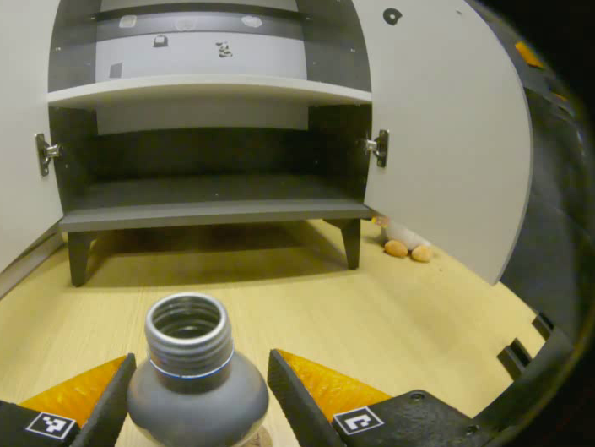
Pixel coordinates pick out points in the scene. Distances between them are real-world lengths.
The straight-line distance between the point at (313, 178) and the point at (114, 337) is 0.45 m.
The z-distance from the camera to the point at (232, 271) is 0.40 m.
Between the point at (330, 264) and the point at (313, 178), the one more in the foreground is the point at (330, 264).
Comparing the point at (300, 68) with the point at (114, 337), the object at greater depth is the point at (300, 68).
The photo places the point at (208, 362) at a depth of 0.07 m.
